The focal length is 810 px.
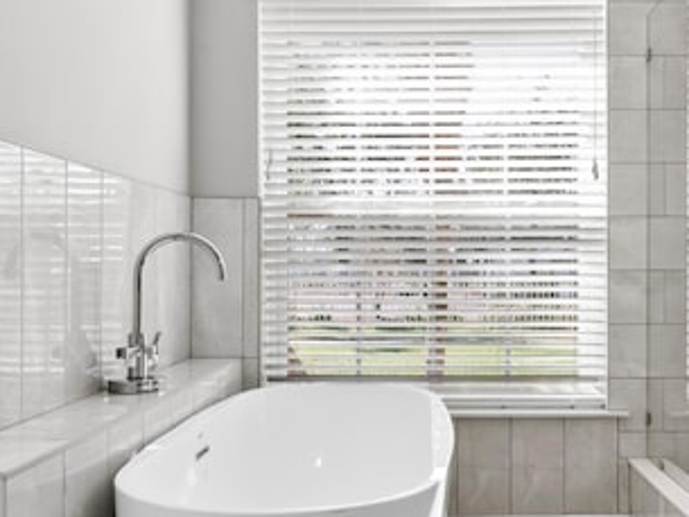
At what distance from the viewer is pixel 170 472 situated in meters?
1.93

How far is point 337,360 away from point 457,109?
110 cm

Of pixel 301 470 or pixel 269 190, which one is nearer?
pixel 301 470

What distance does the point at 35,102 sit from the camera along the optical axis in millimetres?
2021

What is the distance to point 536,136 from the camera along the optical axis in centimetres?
316

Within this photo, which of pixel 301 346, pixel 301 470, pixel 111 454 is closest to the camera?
pixel 111 454

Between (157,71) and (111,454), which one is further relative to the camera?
(157,71)

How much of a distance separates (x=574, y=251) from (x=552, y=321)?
294 mm

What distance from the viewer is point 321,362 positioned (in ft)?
10.7

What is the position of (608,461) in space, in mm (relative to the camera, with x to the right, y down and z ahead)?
(1029, 792, 3052)

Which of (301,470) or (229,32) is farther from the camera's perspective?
(229,32)

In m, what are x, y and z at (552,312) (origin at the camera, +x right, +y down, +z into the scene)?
(0.83, 0.22, 3.17)

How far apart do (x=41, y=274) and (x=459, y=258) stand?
1.66 m

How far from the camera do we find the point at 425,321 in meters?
3.22

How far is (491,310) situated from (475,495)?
73 centimetres

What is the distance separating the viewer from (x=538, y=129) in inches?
124

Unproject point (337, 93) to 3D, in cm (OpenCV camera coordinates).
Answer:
(-2, -65, 326)

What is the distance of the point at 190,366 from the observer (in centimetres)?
298

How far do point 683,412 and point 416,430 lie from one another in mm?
955

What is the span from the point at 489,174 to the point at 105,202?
1476 mm

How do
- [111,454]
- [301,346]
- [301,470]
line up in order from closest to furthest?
1. [111,454]
2. [301,470]
3. [301,346]

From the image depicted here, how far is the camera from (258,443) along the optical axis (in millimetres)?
2659

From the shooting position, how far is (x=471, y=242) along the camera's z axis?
3198mm
